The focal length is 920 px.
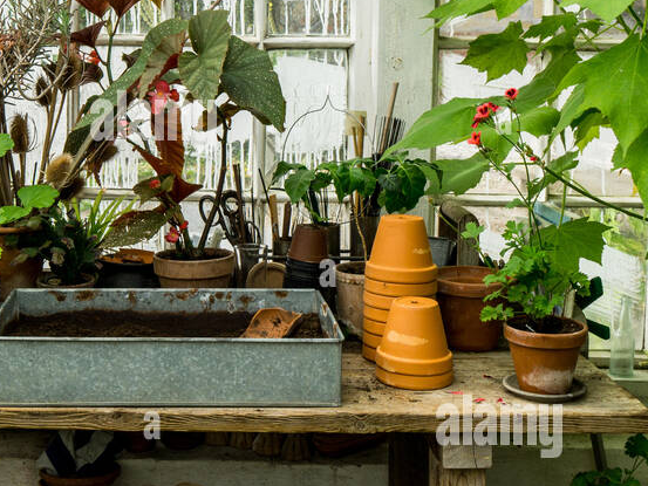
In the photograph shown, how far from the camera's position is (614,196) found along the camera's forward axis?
257 cm

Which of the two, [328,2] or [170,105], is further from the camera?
[328,2]

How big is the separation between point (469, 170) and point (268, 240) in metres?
0.69

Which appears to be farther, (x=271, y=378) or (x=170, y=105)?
(x=170, y=105)

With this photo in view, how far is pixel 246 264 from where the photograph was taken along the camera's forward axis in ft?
6.99

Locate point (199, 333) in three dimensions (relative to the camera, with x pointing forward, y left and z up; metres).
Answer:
(1.79, 0.24, -0.18)

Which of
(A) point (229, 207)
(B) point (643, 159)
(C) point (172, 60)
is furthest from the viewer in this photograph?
(A) point (229, 207)

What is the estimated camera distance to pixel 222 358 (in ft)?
5.41

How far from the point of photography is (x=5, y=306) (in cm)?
171

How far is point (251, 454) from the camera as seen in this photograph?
7.82ft

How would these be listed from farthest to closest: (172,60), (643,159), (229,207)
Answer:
(229,207) > (172,60) > (643,159)

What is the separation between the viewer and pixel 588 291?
1.96 metres

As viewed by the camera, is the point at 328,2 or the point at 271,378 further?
the point at 328,2

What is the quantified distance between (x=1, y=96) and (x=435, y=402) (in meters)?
1.13

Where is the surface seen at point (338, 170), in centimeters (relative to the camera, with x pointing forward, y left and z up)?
(193, -2, 15)

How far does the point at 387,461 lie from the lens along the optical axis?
2.42 m

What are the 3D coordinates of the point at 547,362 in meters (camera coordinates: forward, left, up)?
(1.76, -0.39, -0.21)

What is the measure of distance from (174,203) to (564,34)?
885mm

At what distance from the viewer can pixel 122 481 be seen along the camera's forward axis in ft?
7.65

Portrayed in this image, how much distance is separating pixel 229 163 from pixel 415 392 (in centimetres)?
85

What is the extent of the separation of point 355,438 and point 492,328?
0.50 m

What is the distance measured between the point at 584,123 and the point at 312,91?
0.76m

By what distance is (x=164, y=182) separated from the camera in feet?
6.53
